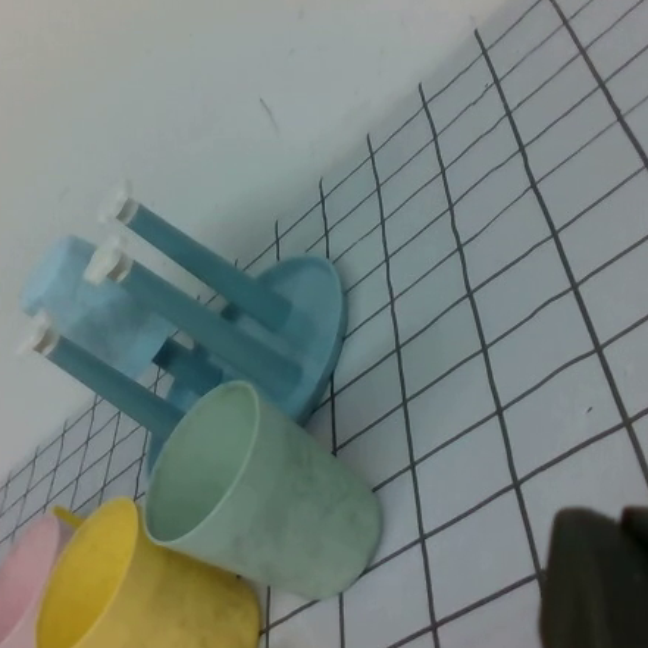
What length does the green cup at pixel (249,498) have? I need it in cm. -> Approximately 9.8 centimetres
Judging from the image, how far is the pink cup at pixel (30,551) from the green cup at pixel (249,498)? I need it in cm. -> Approximately 16.1 centimetres
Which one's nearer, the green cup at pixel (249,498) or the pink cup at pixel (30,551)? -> The green cup
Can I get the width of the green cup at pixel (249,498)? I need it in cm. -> Approximately 6.2 centimetres
